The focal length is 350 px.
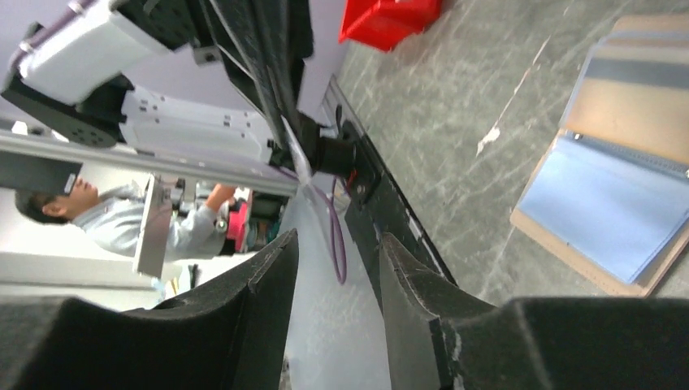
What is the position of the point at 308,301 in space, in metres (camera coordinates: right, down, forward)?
(-0.085, 0.215, 0.704)

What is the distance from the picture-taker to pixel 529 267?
0.879 feet

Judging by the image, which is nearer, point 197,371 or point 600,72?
point 197,371

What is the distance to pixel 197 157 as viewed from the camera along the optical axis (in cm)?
82.4

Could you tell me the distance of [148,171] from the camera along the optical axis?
0.806 meters

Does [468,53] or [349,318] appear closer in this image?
[468,53]

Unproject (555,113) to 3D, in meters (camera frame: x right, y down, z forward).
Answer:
(0.157, -0.062, 0.269)

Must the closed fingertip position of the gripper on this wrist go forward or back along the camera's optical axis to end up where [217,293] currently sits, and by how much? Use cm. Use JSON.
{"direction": "back", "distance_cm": 7.0}

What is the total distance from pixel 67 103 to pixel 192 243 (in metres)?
1.188

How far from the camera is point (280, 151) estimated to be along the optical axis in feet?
1.719

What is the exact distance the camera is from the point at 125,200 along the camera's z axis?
1.466 metres

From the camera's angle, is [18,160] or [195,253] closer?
[18,160]

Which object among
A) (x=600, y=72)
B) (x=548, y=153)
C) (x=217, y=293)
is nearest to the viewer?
(x=217, y=293)

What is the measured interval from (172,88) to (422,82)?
1.792ft

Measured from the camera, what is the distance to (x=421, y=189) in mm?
416

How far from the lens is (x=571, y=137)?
24.6 centimetres

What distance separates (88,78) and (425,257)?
40.6cm

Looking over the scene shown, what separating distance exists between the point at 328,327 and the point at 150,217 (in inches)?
24.41

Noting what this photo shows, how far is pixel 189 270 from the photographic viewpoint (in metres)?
2.907

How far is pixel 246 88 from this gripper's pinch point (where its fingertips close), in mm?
125

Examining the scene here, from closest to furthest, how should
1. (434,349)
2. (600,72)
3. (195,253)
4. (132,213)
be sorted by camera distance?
(434,349)
(600,72)
(132,213)
(195,253)

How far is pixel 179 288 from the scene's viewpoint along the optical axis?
2.858m

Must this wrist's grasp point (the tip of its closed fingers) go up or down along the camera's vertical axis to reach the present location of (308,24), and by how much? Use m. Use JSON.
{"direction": "up", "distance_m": 0.128}

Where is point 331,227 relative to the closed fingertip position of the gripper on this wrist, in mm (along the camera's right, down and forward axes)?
(-30, 42, 491)

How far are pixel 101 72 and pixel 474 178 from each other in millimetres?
391

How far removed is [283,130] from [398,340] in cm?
13.4

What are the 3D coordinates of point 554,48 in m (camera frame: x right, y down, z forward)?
(0.163, -0.116, 0.279)
